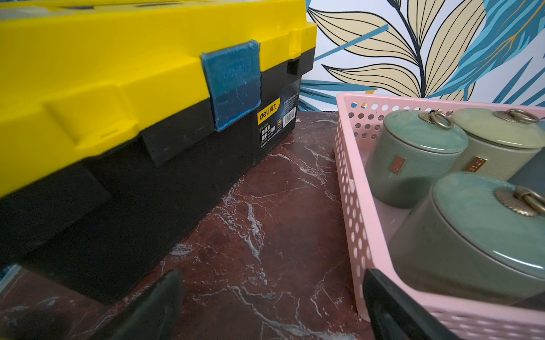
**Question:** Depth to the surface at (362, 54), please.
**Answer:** 38.6 centimeters.

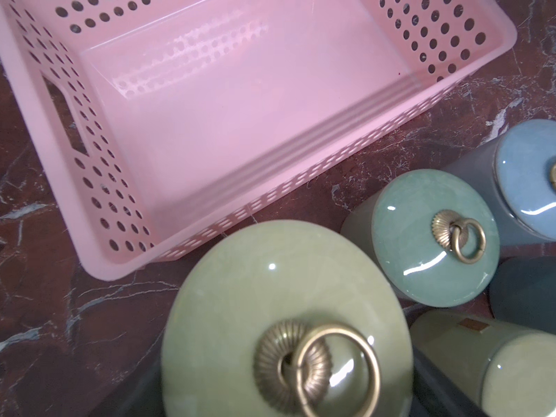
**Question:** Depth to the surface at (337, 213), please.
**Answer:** 23.0 centimeters.

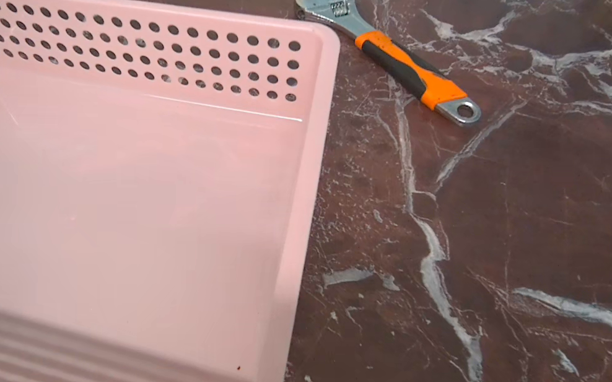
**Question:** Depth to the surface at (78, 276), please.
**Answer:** 26.6 centimeters.

